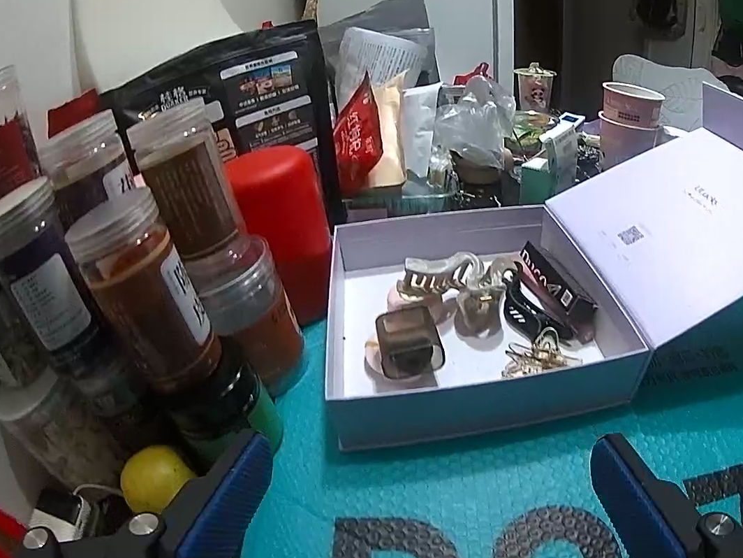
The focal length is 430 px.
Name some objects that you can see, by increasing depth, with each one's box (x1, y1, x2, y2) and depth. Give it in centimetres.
plastic spice jar: [66, 189, 220, 392]; 18.1 cm
plastic spice jar: [38, 110, 135, 229]; 18.7 cm
yellow lemon: [120, 445, 196, 514]; 22.4 cm
plastic spice jar: [127, 99, 242, 260]; 22.7 cm
plastic spice jar: [166, 338, 283, 473]; 24.1 cm
plastic spice jar: [188, 236, 304, 395]; 27.8 cm
plastic spice jar: [224, 145, 332, 324]; 31.9 cm
black food pouch: [101, 20, 346, 227]; 37.4 cm
pink paper cup: [603, 82, 665, 129]; 45.4 cm
red snack packet: [333, 74, 383, 197]; 48.2 cm
clear plastic bag: [434, 76, 516, 169]; 49.6 cm

